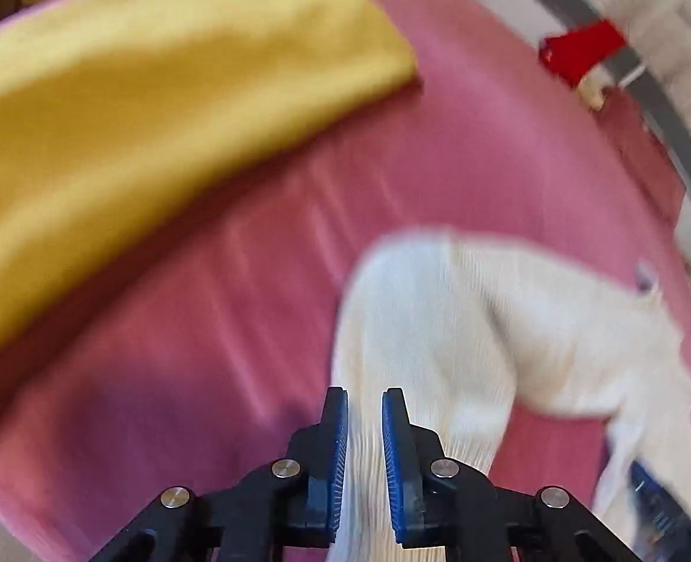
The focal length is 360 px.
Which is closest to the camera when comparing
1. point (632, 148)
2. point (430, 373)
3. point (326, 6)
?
point (430, 373)

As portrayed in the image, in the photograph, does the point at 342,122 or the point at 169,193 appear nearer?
the point at 169,193

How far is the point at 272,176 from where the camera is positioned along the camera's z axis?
0.176 meters

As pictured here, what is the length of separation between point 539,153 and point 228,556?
50.3 centimetres

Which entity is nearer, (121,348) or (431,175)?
(121,348)

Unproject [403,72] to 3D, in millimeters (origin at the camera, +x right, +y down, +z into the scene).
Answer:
(45, -168, 255)

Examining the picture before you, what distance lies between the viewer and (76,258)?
4.02 inches

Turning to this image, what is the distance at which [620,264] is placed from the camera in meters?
0.428

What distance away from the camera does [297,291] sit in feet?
0.513

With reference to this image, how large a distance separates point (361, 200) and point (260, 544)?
0.571 ft

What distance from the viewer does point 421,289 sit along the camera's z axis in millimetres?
175

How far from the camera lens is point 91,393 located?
0.101 m

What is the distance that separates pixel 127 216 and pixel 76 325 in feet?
0.148

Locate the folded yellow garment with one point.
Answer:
[99,141]

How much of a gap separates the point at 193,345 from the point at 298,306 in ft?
0.156

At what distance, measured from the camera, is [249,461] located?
0.117 metres

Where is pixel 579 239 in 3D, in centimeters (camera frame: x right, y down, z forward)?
(26.8, -5.1, 35.4)

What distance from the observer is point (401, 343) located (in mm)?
159
